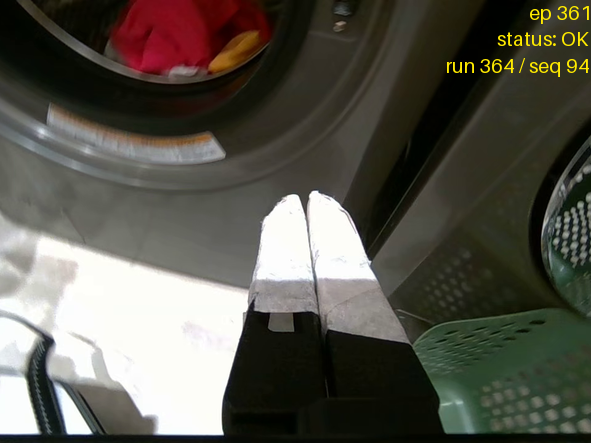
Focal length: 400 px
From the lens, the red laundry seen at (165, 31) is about 49.1 centimetres away.
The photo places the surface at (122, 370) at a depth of 64.6 centimetres.
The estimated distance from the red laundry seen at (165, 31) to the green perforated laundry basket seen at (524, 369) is 67.8 centimetres.
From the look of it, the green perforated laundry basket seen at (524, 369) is 59.7 centimetres from the camera.
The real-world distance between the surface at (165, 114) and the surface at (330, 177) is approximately 21.1 centimetres.
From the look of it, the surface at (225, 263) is 66.9 centimetres from the camera.
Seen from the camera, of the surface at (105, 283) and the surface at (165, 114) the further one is the surface at (105, 283).
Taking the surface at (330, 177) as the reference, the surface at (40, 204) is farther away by 18.1 centimetres.
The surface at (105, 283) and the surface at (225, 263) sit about 24.0 centimetres from each other.
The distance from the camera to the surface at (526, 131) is 32.9 centimetres.
